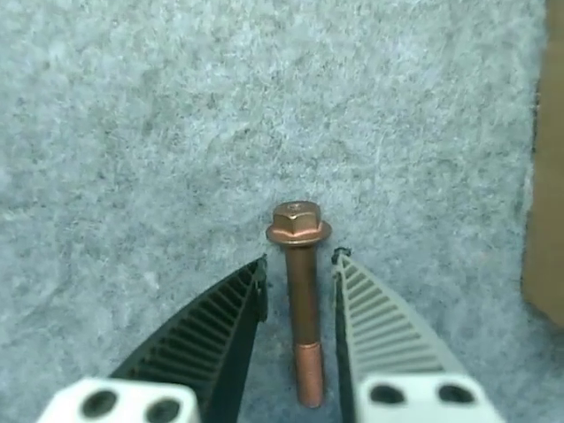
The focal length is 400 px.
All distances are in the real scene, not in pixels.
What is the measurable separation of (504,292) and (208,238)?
0.11 meters

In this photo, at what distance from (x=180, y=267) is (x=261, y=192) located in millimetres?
38

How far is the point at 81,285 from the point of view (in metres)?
0.13

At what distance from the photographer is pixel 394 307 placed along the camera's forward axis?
0.10m

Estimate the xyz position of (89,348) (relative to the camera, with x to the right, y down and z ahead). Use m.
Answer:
(-0.067, 0.047, 0.139)

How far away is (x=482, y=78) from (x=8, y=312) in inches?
6.86

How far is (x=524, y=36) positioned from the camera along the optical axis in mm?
126

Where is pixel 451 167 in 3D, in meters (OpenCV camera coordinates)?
(0.056, -0.015, 0.133)

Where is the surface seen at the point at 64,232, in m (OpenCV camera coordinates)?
(-0.071, 0.007, 0.130)

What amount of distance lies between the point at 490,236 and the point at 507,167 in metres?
0.02

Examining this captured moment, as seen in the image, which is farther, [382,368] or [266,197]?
[266,197]

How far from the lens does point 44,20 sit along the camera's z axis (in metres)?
0.12

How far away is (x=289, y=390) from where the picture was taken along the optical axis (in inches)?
5.75

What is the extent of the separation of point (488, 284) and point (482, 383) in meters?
0.04

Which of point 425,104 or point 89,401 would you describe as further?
point 425,104

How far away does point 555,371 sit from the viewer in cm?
15.0

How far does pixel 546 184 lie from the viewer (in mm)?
127

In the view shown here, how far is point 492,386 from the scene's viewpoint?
5.92 inches

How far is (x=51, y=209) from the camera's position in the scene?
0.13 meters

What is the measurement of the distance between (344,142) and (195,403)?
0.09 meters

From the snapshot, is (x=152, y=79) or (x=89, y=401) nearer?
(x=89, y=401)
